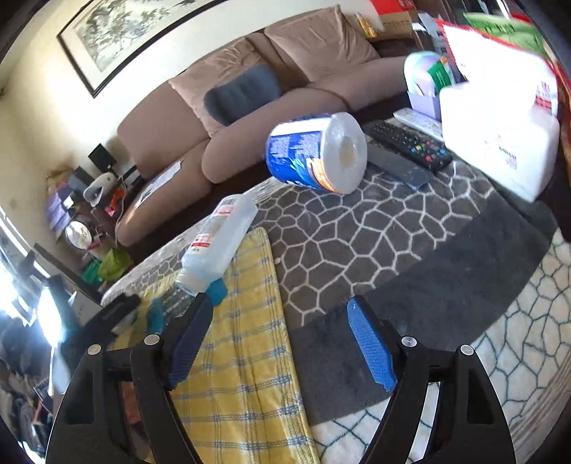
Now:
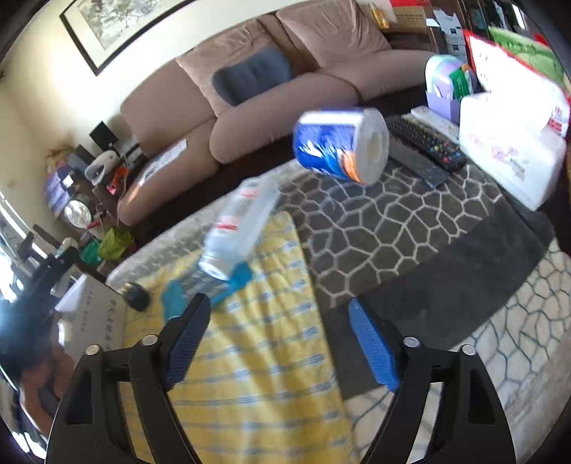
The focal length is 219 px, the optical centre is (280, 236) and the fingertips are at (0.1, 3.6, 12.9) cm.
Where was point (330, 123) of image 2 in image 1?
[299, 132]
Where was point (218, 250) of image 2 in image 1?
[192, 268]
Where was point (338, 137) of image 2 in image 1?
[306, 146]
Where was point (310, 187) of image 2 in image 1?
[288, 201]
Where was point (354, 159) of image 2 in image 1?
[323, 167]
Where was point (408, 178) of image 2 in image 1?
[388, 183]
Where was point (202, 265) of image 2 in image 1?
[180, 284]
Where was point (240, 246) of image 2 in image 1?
[215, 264]
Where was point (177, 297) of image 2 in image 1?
[159, 314]
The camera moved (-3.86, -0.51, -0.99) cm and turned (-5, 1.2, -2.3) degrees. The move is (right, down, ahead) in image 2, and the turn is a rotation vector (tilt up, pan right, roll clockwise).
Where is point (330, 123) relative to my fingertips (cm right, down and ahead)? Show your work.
Match in image 1: (299, 132)
Lens distortion: too large to triangulate
Estimated depth: about 23.9 cm
Right of the camera: about 6.2 cm
Down from the camera: about -13.9 cm
Offset = (right, down, depth) - fingertips = (6.2, -13.9, 23.9) - (0.1, 3.6, 12.9) = (6.1, -17.5, 11.0) cm
Between the fingers? no
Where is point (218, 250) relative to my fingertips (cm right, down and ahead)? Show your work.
Match in image 1: (192, 268)
Lens distortion: too large to triangulate
Estimated depth: about 26.0 cm
Right of the camera: about -7.6 cm
Down from the camera: about 1.6 cm
Offset = (right, down, depth) - fingertips = (-7.6, 1.6, 26.0) - (0.1, 3.6, 12.9) = (-7.7, -2.0, 13.1) cm
Between the fingers? no
